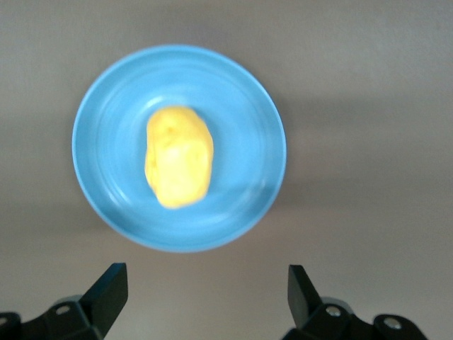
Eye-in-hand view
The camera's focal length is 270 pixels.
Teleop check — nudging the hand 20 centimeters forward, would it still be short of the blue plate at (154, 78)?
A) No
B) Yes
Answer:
A
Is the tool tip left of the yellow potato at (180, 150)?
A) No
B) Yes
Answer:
A
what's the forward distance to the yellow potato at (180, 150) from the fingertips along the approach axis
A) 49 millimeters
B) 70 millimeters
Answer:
B
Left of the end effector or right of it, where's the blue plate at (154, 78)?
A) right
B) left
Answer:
B
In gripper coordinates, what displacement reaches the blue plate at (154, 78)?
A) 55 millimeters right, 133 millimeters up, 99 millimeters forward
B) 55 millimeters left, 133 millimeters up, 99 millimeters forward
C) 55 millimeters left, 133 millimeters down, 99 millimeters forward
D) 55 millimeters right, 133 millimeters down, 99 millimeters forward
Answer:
B
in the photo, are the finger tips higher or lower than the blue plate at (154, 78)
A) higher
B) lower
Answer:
B
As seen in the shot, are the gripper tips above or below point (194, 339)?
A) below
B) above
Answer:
B
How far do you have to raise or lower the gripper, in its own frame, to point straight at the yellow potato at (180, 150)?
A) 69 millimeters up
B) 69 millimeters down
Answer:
A
